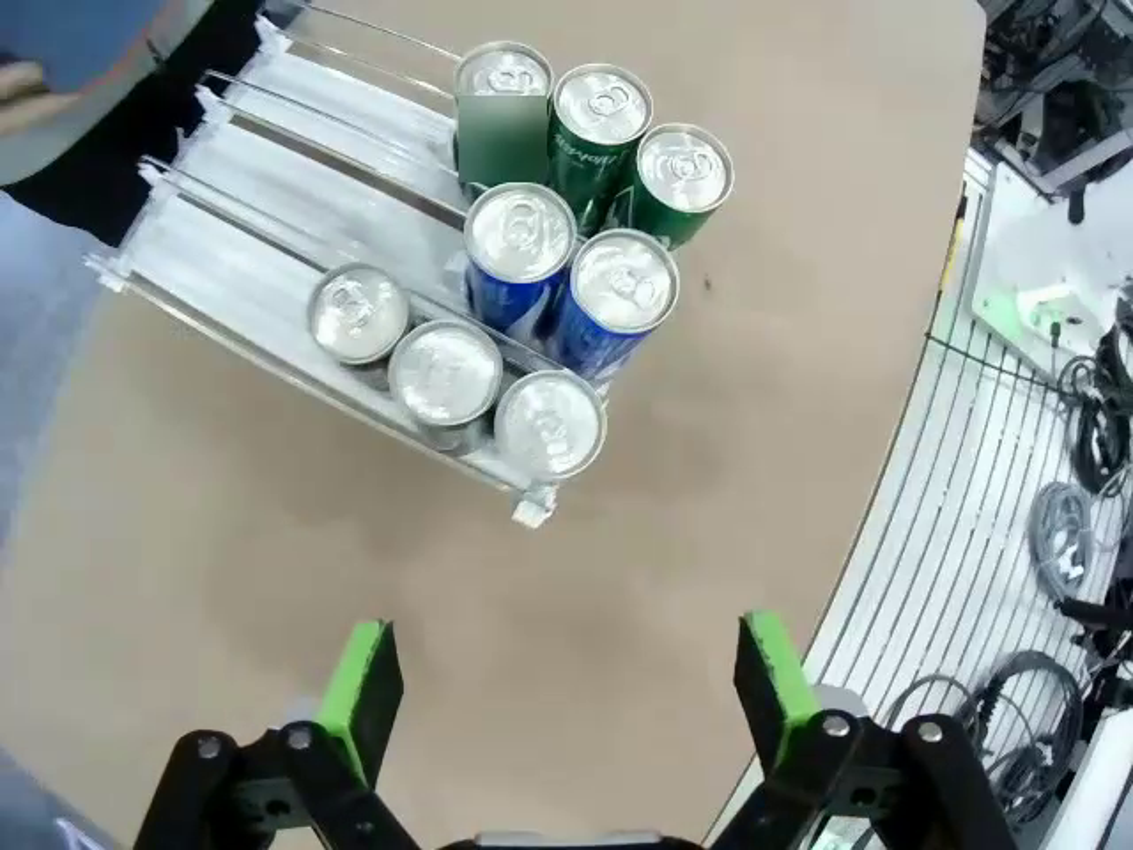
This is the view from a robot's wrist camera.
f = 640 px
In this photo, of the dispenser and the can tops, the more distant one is the dispenser.
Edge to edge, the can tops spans 5.0 cm.
